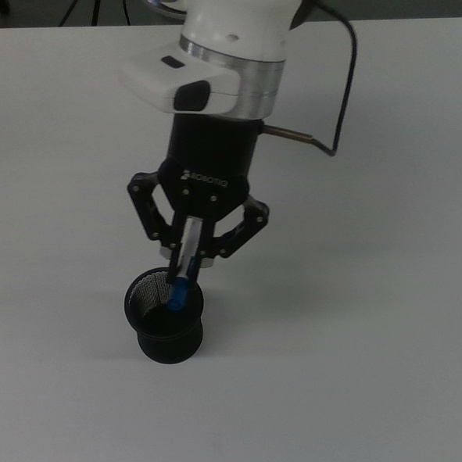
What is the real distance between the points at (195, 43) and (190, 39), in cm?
0.6
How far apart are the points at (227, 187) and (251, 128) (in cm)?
6.1
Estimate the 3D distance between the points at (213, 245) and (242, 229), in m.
0.04
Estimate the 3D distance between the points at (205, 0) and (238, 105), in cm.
8.0
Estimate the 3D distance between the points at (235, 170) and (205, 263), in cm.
10.6
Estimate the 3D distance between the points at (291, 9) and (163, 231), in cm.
22.5
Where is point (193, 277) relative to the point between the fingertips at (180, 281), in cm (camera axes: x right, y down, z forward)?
1.3, -0.4, -1.5
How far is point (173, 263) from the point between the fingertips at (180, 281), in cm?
2.8
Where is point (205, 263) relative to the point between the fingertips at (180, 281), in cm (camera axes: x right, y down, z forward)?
2.5, -1.8, -2.0
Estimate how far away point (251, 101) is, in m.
0.55
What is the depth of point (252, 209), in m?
0.63
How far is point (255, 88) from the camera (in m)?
0.55
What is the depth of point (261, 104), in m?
0.56
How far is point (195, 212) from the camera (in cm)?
62.7
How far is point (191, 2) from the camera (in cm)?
54.2
